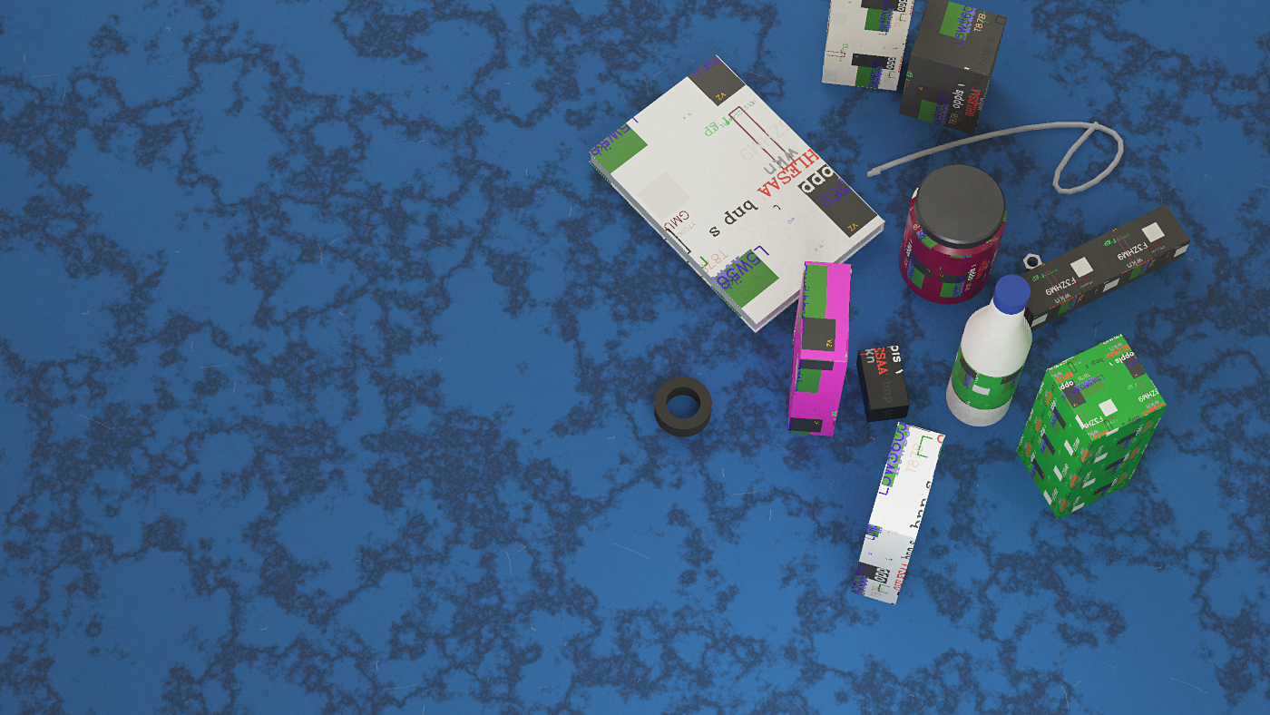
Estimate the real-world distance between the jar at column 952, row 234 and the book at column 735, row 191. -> 0.24 metres.
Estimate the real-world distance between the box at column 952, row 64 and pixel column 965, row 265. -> 0.20 metres.
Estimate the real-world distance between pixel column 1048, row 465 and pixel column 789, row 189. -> 0.37 metres.
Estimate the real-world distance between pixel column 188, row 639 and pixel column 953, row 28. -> 0.91 metres.
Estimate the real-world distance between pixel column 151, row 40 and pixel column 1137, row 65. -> 0.97 metres.
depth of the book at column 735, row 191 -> 2.52 metres.
